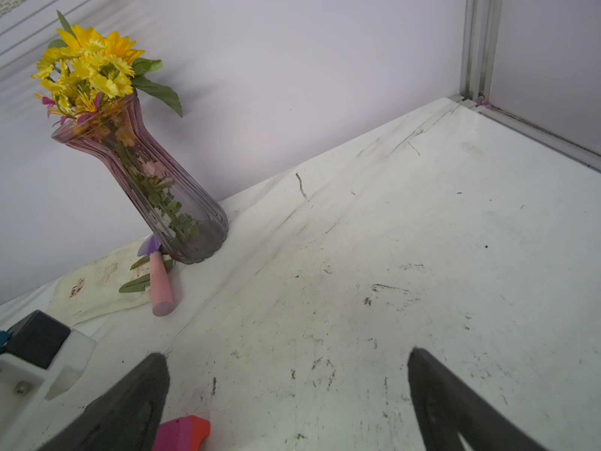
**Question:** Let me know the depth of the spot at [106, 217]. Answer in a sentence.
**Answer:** As far as I can tell, the spot at [106, 217] is 0.447 meters from the camera.

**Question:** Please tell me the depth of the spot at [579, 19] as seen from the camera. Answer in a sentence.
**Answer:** The spot at [579, 19] appears at a camera distance of 0.301 meters.

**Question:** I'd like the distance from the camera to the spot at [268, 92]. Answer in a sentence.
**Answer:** The spot at [268, 92] sits 0.393 meters from the camera.

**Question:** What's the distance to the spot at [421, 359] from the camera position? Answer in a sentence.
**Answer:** The camera is separated from the spot at [421, 359] by 0.090 meters.

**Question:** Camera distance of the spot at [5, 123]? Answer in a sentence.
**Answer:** The estimated depth of the spot at [5, 123] from the camera is 0.335 meters.

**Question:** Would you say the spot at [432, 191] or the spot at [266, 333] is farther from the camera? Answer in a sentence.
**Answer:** Ranking the spot at [432, 191] and the spot at [266, 333] by depth, the farther comes out as the spot at [432, 191].

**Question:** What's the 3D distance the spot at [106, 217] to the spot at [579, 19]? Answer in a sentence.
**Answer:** The estimated distance from the spot at [579, 19] to the spot at [106, 217] is 0.720 meters.

